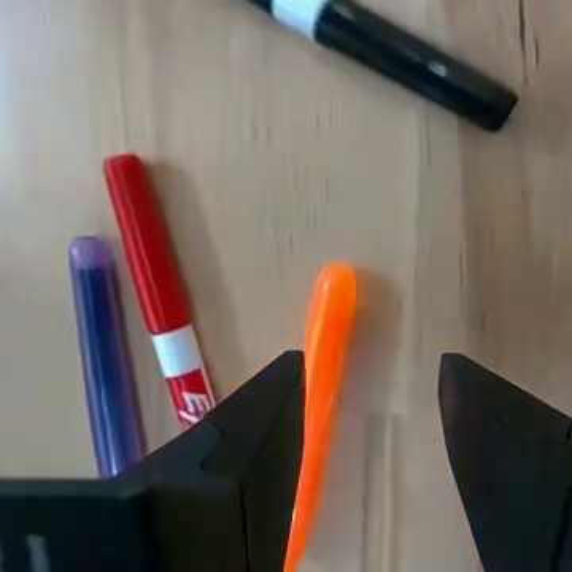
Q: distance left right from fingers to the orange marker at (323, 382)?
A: Left: 1.3 centimeters
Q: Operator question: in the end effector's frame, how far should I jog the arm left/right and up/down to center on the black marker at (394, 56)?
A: Right: 0.3 centimeters, up: 6.5 centimeters
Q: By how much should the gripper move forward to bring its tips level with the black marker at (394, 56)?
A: About 2.5 centimeters
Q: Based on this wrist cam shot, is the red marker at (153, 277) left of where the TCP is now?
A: Yep
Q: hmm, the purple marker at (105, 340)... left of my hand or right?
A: Left
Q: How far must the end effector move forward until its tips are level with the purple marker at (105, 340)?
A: About 3.2 centimeters
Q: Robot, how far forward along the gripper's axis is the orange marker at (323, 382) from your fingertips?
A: About 1.8 centimeters
